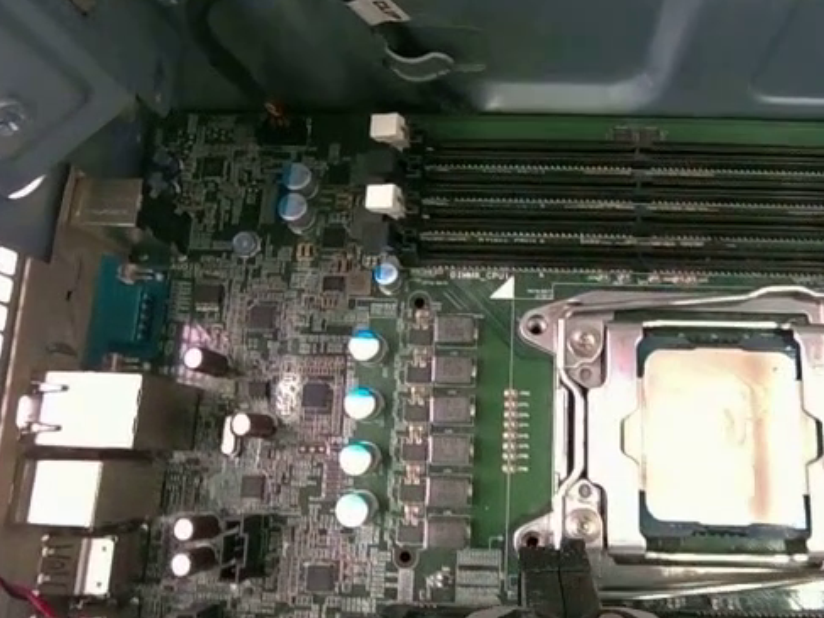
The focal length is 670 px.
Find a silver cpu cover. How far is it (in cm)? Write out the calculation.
Location: (718, 449)
Edges: (712, 297), (720, 590)
Apparent size = √((720 - 712)² + (590 - 297)²) = 293 px
Actual size ≈ 7.4 cm
Distance from the camera = focal length · actual size / apparent size = 670 · 7.4 / 293 = 16.9 cm
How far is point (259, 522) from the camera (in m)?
0.17
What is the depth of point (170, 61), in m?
0.16
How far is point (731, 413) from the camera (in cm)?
16.8
